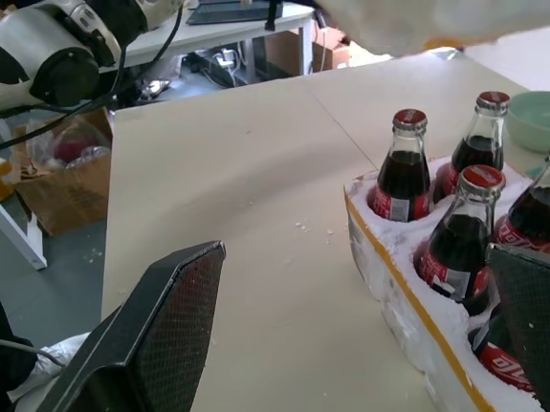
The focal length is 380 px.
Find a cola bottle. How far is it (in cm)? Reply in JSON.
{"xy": [400, 196], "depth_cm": 33.8}
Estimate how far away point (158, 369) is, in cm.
6.3
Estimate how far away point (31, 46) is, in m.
0.295
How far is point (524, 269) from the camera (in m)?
0.084
